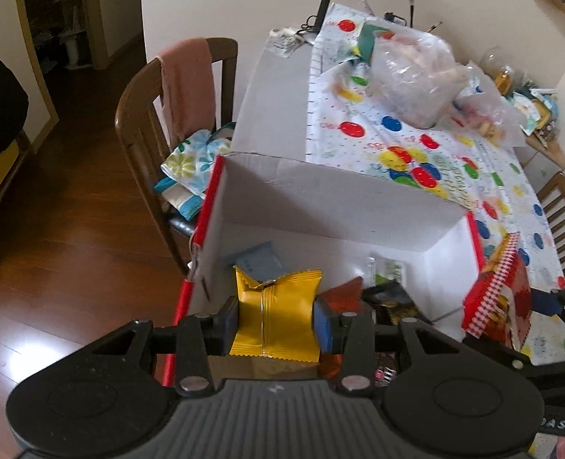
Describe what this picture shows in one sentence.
Black gripper fingers hold a shiny yellow packet over an open white box with red edges that has several packets inside, on a table with a colorful dotted cloth.
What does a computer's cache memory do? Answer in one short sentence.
It keeps frequently used data close at hand so the processor can get it faster.
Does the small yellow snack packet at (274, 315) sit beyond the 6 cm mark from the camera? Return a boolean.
True
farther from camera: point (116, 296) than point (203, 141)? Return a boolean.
True
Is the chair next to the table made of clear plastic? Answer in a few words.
No, it looks wooden.
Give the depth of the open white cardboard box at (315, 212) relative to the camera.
Close to 29.6 cm.
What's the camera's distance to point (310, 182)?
Depth: 26.2 cm.
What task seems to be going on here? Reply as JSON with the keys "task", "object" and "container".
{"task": "moving a packet into or out of a box", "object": "shiny yellow packet", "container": "open white box"}
